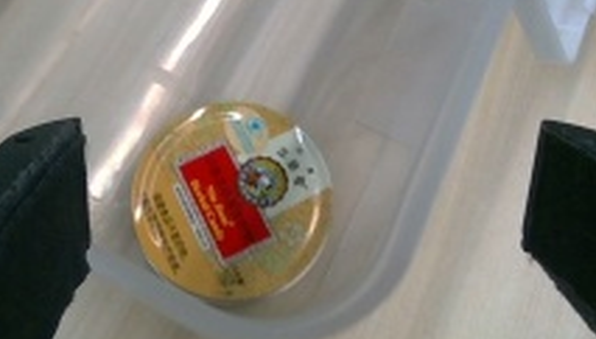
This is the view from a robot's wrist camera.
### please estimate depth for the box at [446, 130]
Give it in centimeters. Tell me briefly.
Seen from the camera, the box at [446, 130] lies at a depth of 25.5 centimeters.

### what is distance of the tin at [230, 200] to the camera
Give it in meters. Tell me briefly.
The estimated depth of the tin at [230, 200] from the camera is 0.209 meters.

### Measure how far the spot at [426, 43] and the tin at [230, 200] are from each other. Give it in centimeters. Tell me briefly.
As the crow flies, the spot at [426, 43] to the tin at [230, 200] is 11.8 centimeters.

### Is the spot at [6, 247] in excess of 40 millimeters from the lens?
Yes.

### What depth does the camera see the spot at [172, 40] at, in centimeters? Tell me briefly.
From the lens, the spot at [172, 40] is about 25.6 centimeters away.

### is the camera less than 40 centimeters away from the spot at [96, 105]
Yes.

